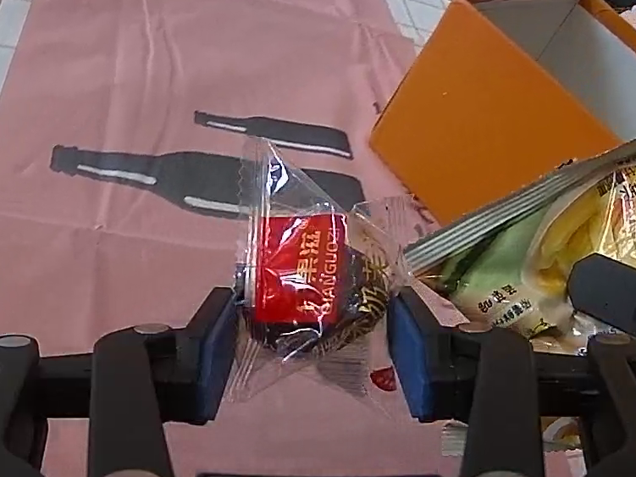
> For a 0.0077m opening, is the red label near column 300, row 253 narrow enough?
Nope.
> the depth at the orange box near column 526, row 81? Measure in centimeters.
31.7
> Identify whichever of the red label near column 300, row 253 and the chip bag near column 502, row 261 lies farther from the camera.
chip bag
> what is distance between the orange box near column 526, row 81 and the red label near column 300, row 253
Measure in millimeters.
218
